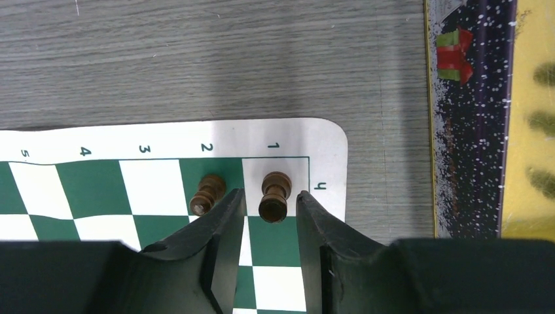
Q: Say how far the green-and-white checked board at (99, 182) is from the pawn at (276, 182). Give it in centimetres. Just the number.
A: 11.0
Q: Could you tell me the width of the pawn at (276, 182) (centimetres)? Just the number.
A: 1.2
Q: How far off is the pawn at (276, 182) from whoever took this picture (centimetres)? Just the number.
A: 15.3
